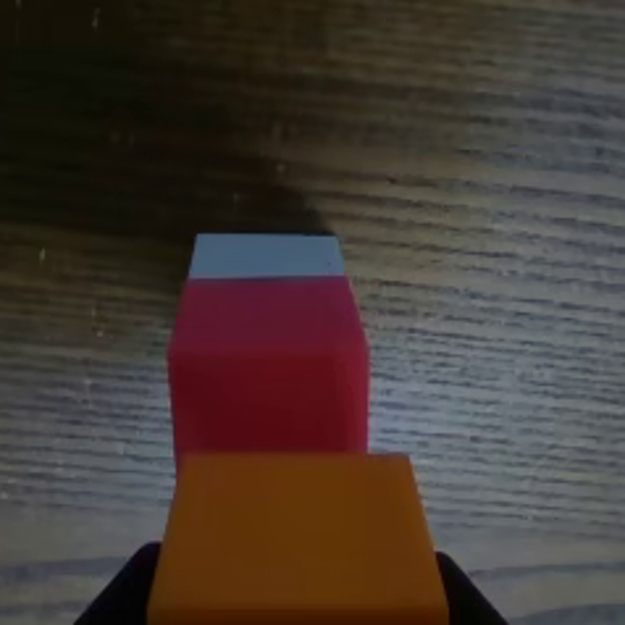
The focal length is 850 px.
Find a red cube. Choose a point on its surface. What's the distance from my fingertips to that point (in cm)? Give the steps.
Where the fingertips would meet: at (285, 601), depth ≈ 9.6 cm
Red cube: at (269, 368), depth ≈ 10.9 cm
Forward = object depth - fingertip depth = 10.9 - 9.6 = 1.3 cm
Right of the fingertips ≈ -0.2 cm
Down from the fingertips ≈ -2.5 cm
Distance = sqrt(forward^2 + right^2 + down^2) = sqrt(1.3^2 + (-0.2)^2 + (-2.5)^2) = 2.8 cm
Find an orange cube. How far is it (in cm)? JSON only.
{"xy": [300, 584], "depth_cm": 7.9}
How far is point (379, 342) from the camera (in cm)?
16.5
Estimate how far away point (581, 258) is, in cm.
16.1
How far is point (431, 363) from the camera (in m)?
0.167
